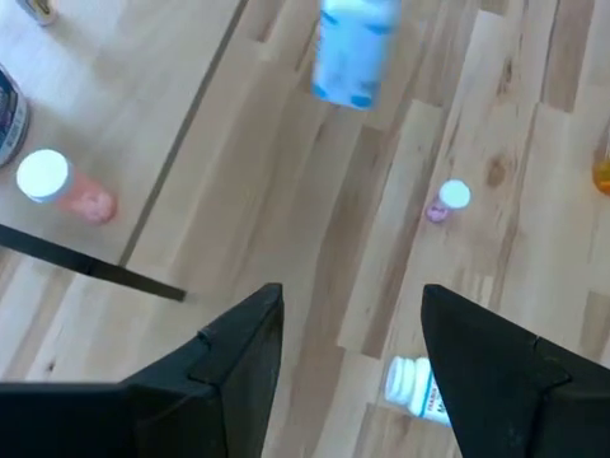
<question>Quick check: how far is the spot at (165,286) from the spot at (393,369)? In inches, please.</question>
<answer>8.7 inches</answer>
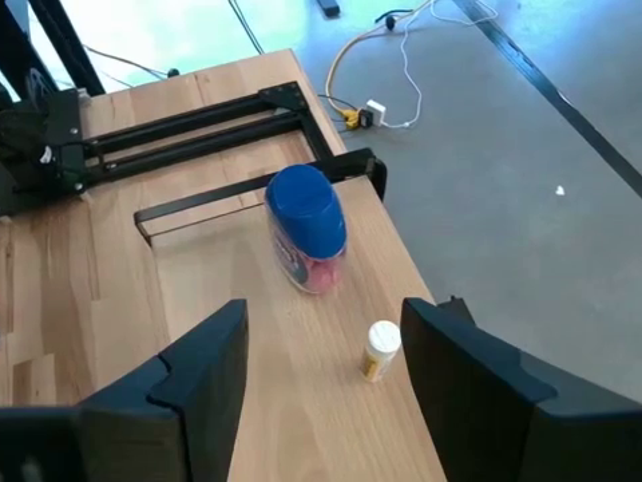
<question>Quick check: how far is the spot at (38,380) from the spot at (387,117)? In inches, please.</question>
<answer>65.4 inches</answer>
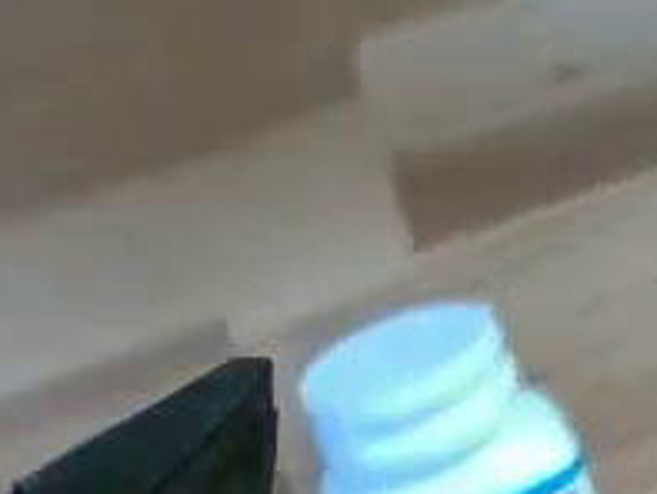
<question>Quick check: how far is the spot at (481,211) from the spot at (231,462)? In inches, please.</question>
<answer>5.3 inches</answer>
